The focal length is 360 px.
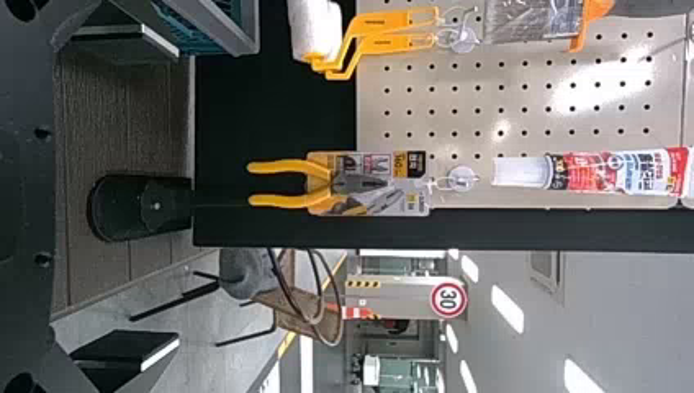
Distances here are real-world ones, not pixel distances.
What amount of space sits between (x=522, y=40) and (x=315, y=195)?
10.78 inches

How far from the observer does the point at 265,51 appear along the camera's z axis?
1.723ft

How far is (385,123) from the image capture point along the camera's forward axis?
0.468 meters

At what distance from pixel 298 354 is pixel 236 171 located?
3.094 m

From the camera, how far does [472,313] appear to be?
10.951 ft

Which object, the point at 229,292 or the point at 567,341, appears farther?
the point at 567,341

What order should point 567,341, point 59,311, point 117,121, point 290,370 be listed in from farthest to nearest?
1. point 290,370
2. point 567,341
3. point 117,121
4. point 59,311

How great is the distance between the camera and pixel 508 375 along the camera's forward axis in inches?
96.50

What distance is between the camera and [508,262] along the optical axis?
8.862ft

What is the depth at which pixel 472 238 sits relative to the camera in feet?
1.603

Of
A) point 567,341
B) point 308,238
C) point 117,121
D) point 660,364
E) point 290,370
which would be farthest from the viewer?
point 290,370

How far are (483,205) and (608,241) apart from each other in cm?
17.2

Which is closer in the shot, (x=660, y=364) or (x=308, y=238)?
(x=308, y=238)

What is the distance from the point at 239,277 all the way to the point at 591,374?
1.639 metres

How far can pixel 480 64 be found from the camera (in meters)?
0.452

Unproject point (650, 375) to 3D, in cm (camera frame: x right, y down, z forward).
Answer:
(111.1, 67.5, 131.8)

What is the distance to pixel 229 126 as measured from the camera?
0.540 meters

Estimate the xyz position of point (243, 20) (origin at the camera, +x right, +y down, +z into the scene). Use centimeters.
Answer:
(-13.0, -20.7, 42.0)

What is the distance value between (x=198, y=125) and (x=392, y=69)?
1.008ft

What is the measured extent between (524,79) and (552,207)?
16.6cm

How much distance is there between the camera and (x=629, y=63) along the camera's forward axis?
43.3cm

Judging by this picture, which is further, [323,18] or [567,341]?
[567,341]

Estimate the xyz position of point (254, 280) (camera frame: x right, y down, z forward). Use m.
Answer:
(-0.378, 0.332, 1.370)
